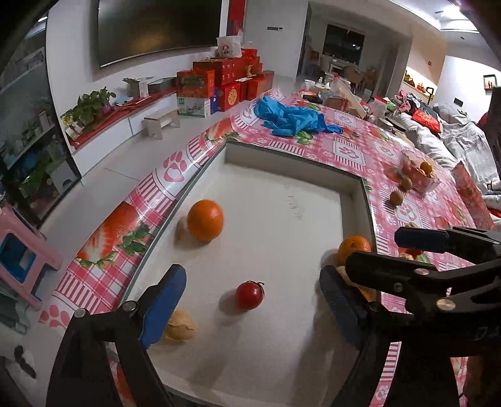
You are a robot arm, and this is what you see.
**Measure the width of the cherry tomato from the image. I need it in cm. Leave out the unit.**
2.5

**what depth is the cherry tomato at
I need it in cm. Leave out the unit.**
14.5

